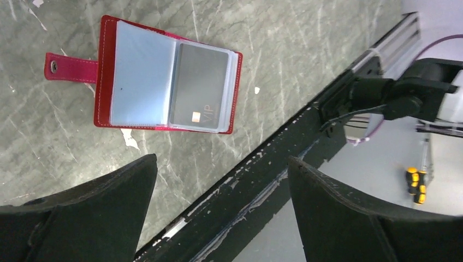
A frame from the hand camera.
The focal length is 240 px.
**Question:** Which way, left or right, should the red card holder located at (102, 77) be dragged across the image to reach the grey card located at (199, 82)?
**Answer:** right

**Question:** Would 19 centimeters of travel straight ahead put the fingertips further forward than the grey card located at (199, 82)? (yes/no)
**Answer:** yes

